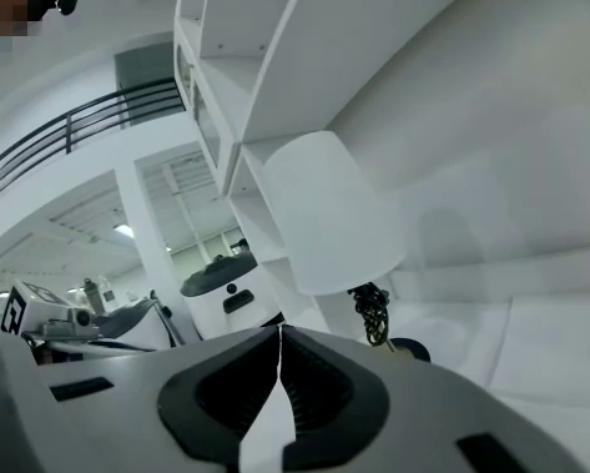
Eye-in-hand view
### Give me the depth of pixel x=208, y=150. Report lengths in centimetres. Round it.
55 centimetres, roughly.

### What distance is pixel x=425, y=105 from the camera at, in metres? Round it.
It's about 0.26 metres away.

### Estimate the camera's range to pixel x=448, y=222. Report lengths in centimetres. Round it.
About 32 centimetres from the camera.

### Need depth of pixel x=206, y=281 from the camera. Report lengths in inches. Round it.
Approximately 36 inches.

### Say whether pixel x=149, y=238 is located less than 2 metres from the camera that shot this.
Yes

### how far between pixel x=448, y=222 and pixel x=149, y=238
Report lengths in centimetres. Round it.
Around 191 centimetres.

